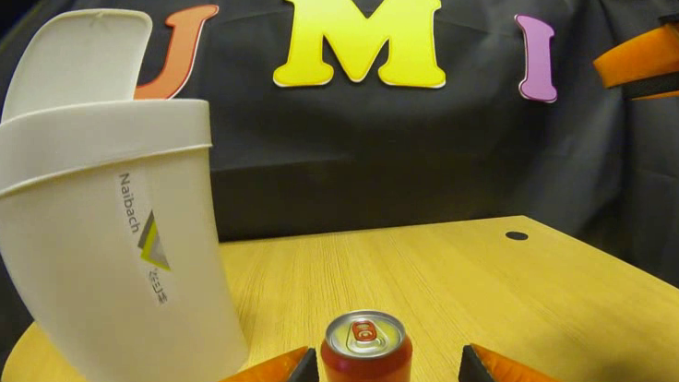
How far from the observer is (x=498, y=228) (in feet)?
1.922

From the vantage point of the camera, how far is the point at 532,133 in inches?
24.00

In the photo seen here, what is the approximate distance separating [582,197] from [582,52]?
1.587 ft

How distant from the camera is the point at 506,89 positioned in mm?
575

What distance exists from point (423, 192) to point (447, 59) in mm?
344

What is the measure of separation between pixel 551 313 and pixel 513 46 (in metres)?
0.677

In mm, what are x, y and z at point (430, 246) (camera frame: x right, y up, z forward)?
(168, -116, 517)

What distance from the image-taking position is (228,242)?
60.7cm

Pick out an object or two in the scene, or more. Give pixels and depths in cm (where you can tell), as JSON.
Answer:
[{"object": "wooden table", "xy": [525, 291], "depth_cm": 33.3}, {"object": "white bin", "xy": [109, 263]}, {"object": "red pop can", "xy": [366, 369], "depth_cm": 13.4}]

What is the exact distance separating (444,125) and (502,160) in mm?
181

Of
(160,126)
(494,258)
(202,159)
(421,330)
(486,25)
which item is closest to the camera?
(160,126)

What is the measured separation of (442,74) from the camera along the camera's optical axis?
55.4 cm

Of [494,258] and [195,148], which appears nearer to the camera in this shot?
[195,148]

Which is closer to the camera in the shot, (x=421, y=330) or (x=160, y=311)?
(x=160, y=311)

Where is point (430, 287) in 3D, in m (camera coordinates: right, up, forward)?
(0.125, -0.152, 0.376)

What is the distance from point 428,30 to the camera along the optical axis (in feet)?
1.757

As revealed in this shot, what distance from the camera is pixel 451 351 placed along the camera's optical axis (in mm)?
238

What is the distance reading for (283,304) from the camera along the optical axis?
0.363m
